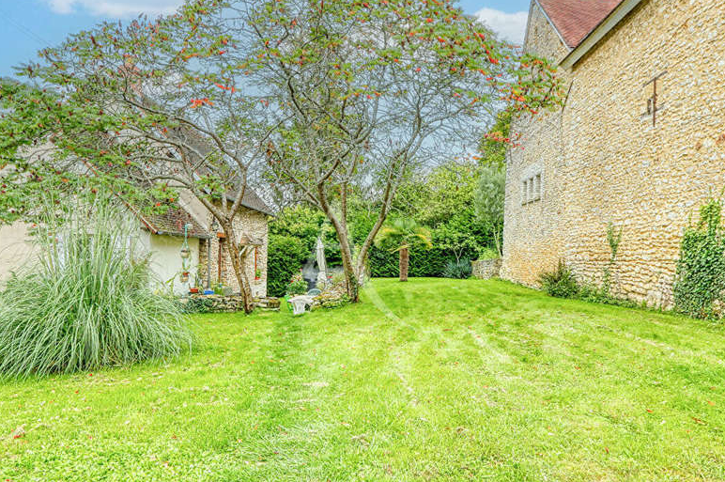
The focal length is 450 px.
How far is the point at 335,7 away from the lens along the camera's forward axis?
325 inches

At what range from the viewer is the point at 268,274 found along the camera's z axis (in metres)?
17.4

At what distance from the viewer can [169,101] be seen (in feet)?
28.6

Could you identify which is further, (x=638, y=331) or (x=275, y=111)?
(x=275, y=111)

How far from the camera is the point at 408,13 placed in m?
8.25

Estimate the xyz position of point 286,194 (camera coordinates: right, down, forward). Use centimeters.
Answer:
(-195, -115, 1165)

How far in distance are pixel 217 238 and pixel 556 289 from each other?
1025 centimetres

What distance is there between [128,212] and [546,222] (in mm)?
11773

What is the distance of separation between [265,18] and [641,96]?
7.48m

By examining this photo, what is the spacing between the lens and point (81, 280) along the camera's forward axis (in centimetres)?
507

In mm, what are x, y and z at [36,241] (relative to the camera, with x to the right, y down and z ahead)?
(-3978, 13, 5490)

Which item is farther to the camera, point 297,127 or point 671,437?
point 297,127

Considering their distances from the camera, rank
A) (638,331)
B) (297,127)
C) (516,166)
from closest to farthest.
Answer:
1. (638,331)
2. (297,127)
3. (516,166)

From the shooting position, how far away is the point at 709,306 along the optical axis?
7.04 metres

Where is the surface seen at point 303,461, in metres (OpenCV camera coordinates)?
(-0.35, 1.33, 2.63)

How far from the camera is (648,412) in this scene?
325cm

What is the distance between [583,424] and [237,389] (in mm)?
2931

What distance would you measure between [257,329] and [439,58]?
5.94 metres

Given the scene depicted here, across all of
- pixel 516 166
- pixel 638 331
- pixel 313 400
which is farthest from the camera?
pixel 516 166

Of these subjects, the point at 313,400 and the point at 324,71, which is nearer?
the point at 313,400

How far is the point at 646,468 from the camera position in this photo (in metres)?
2.43

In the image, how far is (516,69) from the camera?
8.29 m

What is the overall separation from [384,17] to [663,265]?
6.83m
